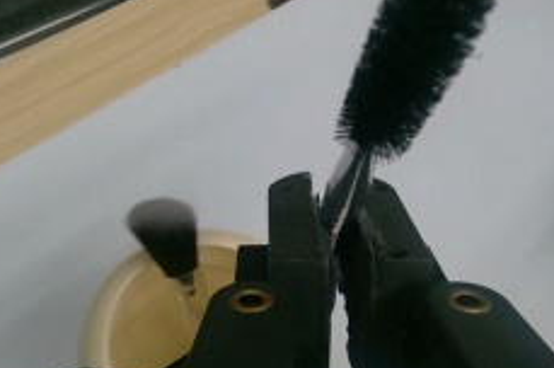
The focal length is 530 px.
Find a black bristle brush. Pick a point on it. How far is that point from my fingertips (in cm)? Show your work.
Where the fingertips would meet: pixel (325, 219), depth ≈ 11.4 cm
Black bristle brush: pixel (439, 1), depth ≈ 7.0 cm
Forward = object depth − fingertip depth = 7.0 − 11.4 = -4.4 cm
Right of the fingertips ≈ 1.2 cm
Down from the fingertips ≈ -3.2 cm
Total distance = √(forward² + right² + down²) = √((-4.4)² + 1.2² + (-3.2)²) = 5.6 cm
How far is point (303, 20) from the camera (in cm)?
45.1
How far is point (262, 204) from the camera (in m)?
0.358
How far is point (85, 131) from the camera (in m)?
0.363
